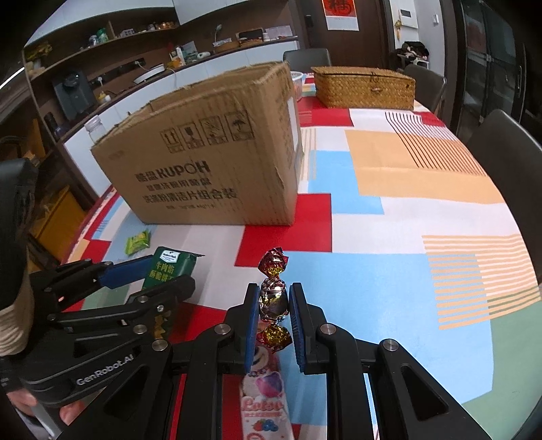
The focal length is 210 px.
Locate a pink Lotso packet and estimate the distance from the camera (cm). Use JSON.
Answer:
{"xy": [266, 403], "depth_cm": 11.1}

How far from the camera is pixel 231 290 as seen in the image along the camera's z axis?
0.19m

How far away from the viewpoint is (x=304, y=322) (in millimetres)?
83

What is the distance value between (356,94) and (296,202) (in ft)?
1.21

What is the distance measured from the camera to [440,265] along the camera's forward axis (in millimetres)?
154

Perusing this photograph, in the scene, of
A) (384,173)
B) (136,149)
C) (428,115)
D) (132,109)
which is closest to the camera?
(136,149)

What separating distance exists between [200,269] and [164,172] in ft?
0.35

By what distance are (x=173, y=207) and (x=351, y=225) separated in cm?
20.0

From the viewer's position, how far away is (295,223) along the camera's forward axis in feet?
0.73

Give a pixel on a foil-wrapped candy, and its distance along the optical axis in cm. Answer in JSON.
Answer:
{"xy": [273, 296], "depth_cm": 11.4}

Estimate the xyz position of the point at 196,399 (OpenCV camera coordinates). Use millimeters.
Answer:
(-22, 48, 43)

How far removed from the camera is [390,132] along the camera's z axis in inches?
12.35

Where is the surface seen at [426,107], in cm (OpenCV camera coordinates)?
(46.2, -38.0, 41.7)

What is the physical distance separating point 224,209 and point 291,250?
80 millimetres

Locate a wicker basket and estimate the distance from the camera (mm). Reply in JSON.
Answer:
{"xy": [364, 88], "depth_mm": 364}

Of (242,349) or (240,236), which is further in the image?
(240,236)

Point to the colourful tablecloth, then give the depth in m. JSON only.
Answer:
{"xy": [407, 220], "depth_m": 0.195}

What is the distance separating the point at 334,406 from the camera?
4.3 cm

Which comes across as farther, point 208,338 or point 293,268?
point 293,268

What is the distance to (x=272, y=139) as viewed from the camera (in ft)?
0.46

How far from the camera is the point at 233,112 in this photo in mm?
122
